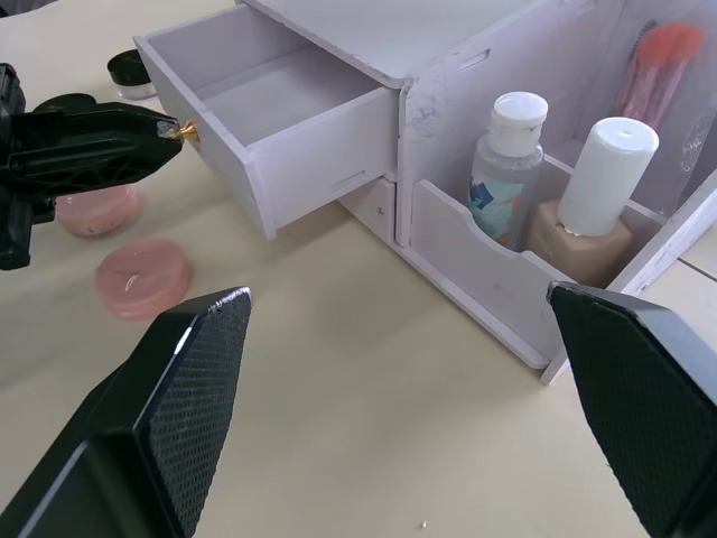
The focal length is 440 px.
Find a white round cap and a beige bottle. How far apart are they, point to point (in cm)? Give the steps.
White round cap: pixel (519, 114), depth ≈ 19.0 cm
Beige bottle: pixel (578, 234), depth ≈ 19.3 cm
Gap across the image ≈ 5.9 cm
Depth gap = 19.3 − 19.0 = 0.3 cm
Straight-line distance = √(gap across the image² + depth gap²) = √(5.9² + 0.3²) = 5.9 cm
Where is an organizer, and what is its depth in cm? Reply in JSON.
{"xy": [397, 98], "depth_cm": 20.7}
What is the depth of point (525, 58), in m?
0.241
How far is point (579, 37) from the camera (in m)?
0.257
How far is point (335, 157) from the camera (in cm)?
21.4
